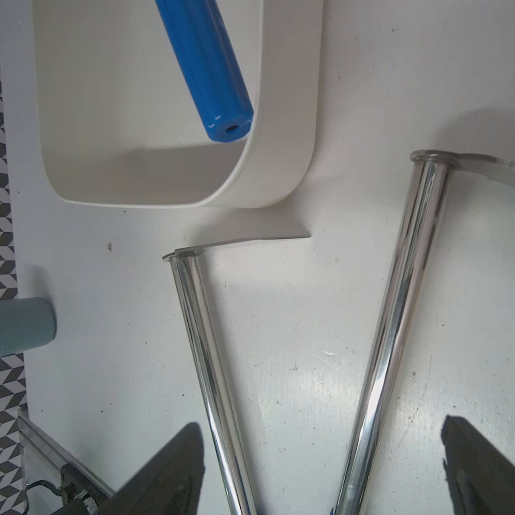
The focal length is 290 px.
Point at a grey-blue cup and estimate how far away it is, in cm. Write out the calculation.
Pixel: (14, 326)
Edges: (8, 300), (19, 352)
Size in the image = √((19 − 8)² + (352 − 300)²) = 53 px
Real size ≈ 7.3 cm
Depth = focal length × real size / size in the image = 290 × 7.3 / 53 = 39.9 cm
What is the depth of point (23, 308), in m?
0.418
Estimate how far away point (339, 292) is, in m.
0.208
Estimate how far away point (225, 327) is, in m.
0.266
